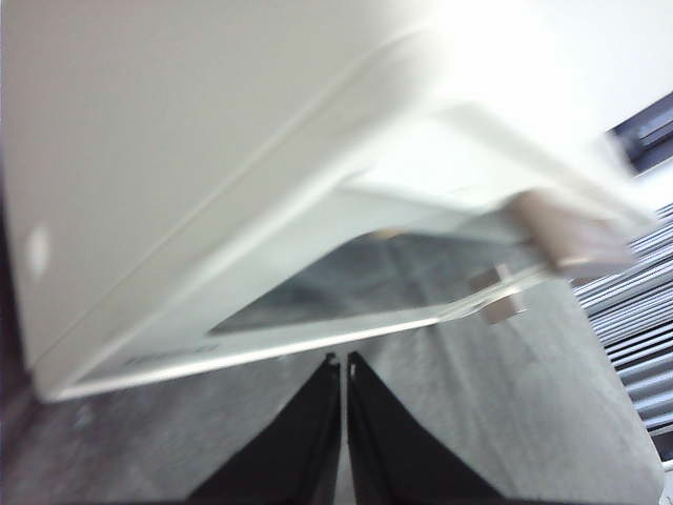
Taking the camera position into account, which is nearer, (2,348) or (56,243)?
(56,243)

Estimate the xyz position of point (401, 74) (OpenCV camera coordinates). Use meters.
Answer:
(0.010, -0.030, 0.081)

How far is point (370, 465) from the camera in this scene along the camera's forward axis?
0.247 feet

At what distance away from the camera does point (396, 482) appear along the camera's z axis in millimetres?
68

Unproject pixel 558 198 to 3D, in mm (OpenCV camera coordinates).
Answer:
(72, -18, 160)

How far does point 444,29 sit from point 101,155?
108 mm

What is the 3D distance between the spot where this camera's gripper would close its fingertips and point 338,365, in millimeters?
20

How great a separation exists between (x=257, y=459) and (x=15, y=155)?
17.7 cm

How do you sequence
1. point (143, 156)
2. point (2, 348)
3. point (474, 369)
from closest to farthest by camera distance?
point (143, 156), point (2, 348), point (474, 369)

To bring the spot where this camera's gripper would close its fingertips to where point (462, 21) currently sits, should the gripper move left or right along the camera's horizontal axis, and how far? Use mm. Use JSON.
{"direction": "right", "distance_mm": 21}

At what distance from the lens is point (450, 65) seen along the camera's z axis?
0.08m

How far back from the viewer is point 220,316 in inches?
6.37

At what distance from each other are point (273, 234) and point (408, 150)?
0.119ft

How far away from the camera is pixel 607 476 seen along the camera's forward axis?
605mm

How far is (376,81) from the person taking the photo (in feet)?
0.27

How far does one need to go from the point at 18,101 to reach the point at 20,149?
20mm

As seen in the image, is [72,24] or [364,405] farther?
[72,24]

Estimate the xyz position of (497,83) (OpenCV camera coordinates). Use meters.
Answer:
(0.030, -0.033, 0.094)

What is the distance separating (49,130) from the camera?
0.549 feet

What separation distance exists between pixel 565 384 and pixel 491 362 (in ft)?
0.67

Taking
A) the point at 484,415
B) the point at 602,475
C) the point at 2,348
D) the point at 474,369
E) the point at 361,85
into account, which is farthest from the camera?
the point at 602,475

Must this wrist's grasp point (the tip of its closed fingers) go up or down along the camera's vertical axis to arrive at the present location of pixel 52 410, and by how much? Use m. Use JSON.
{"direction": "down", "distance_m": 0.039}

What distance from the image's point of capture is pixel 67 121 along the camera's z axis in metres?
0.16

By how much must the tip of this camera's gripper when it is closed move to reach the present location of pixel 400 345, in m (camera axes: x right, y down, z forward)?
(0.048, 0.052, 0.274)

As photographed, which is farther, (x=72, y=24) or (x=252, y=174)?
(x=72, y=24)

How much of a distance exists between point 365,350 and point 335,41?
0.30 m

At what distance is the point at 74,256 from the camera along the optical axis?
152mm
